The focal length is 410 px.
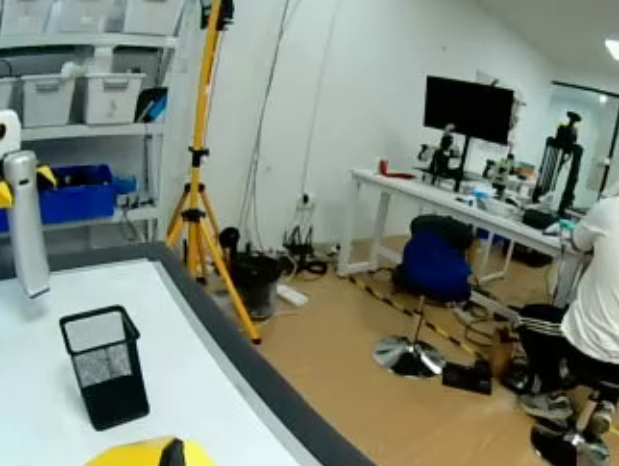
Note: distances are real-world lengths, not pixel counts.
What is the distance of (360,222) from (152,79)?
2.186 metres

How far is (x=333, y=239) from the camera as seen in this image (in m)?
3.441

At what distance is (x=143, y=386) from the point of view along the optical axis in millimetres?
376

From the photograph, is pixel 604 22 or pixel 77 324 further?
pixel 604 22

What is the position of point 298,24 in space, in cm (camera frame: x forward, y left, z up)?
(268.3, 15.5, 150.3)

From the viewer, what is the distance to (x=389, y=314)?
2.353m

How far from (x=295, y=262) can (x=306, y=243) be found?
1.024 feet

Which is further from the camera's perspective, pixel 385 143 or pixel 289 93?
pixel 385 143

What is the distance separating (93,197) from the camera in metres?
1.725

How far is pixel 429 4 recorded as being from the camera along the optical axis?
3.268 metres

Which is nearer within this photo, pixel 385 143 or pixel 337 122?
pixel 337 122

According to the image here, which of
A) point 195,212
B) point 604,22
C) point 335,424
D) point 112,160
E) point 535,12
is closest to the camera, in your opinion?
point 335,424

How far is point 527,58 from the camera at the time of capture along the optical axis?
4.402m

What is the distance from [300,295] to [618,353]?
1.772 metres

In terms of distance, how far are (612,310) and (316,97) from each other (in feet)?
8.173

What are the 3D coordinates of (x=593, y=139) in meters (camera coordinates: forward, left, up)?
(4.550, -3.838, 1.428)

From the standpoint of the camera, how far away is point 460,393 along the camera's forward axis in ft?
5.373

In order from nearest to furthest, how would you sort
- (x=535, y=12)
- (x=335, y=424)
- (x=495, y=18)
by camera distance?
(x=335, y=424) → (x=535, y=12) → (x=495, y=18)

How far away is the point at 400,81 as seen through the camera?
3370 millimetres

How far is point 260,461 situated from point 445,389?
5.120 feet

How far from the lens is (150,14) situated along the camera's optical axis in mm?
1655

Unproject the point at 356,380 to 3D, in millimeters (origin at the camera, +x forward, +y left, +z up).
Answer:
(1723, -193, -654)

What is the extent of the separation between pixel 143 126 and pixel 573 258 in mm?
2079
